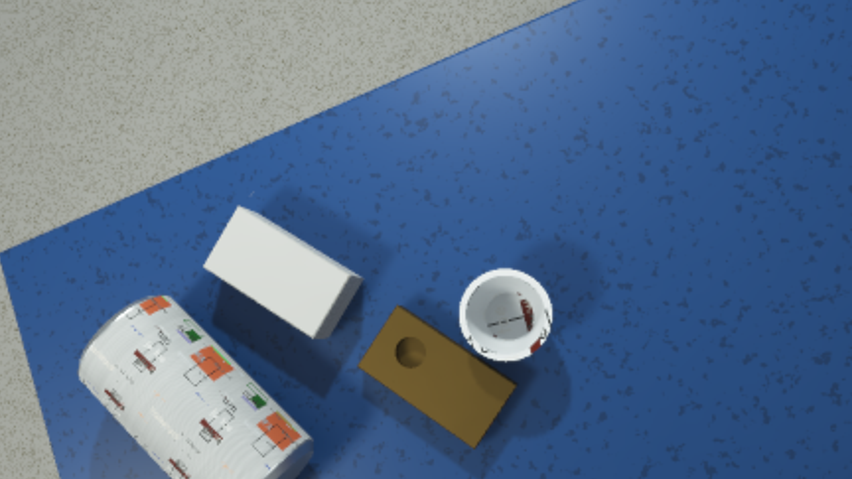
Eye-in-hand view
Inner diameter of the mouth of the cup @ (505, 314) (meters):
0.039
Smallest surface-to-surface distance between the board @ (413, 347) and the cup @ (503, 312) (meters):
0.009
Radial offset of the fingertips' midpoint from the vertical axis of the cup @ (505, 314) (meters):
0.037
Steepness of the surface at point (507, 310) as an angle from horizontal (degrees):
0
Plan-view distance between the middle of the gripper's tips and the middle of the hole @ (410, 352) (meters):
0.056
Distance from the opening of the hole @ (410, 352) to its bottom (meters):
0.007
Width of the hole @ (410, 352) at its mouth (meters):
0.017
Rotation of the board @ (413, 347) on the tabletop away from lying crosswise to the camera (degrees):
33
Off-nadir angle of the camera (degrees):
11
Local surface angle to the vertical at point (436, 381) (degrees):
90
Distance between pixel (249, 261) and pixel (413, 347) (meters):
0.101
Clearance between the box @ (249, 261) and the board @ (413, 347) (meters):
0.025
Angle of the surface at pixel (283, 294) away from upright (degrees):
90
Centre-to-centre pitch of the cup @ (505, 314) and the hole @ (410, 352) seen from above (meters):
0.055
